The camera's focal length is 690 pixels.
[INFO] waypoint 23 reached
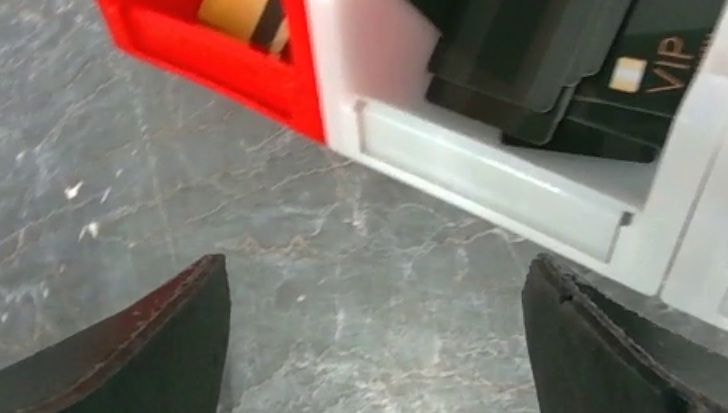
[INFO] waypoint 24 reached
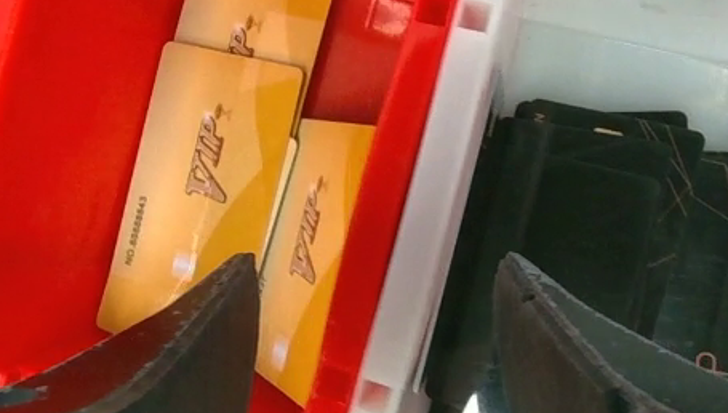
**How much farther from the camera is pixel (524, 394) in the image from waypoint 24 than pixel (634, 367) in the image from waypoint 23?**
27 millimetres

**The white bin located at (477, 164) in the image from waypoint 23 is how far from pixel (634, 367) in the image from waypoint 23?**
129 millimetres

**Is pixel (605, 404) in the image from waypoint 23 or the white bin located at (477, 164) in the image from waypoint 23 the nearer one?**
pixel (605, 404) in the image from waypoint 23

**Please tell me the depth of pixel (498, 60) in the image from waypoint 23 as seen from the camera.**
247 millimetres

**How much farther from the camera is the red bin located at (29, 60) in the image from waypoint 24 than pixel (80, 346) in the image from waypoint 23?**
93 millimetres

